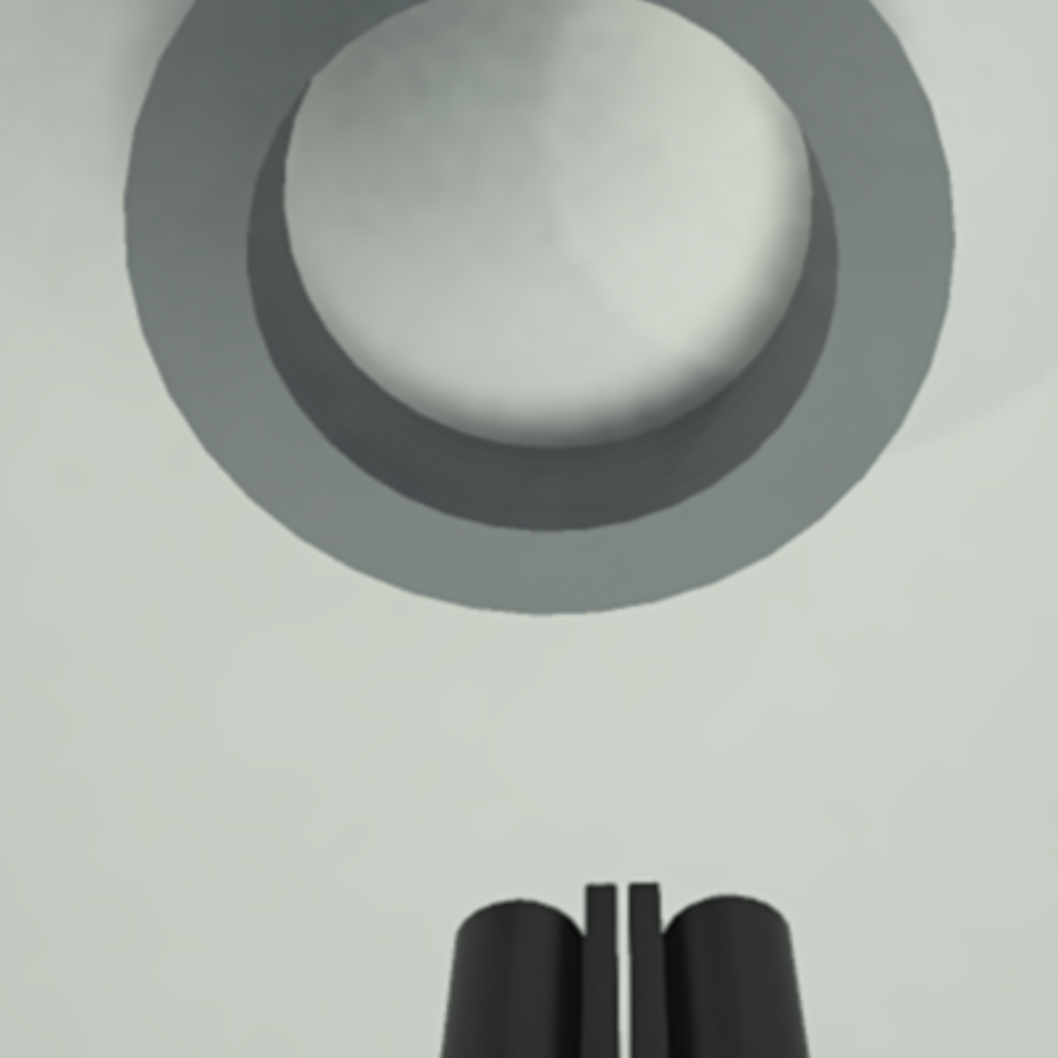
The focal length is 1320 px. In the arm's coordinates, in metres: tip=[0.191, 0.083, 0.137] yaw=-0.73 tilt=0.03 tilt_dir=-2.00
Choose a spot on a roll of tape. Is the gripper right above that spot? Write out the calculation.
Roll of tape: pixel (421, 468)
Going straight down, the gripper lands at: (607, 326)
Gap right in the image ≈ -0.028 m
Gap up in the image ≈ -0.015 m
Image right, in the arm's axes = (cos(yaw), sin(yaw)) = (cos(-0.73), sin(-0.73)) = (0.745, -0.667)
Image up, in the arm's axes = (-sin(yaw), cos(yaw)) = (0.667, 0.745)
Move = gap right * image right + gap up * image up = -0.028 * (0.745, -0.667) + (-0.015) * (0.667, 0.745) = (-0.031, 0.008) m
Goal = tip + move = (0.191, 0.083) + (-0.031, 0.008) = (0.160, 0.091) m
Distance to move = sqrt((-0.031)^2 + 0.008^2) = 0.032 m
Lined up (within 0.02 m)? 0.032 >= 0.02, so no
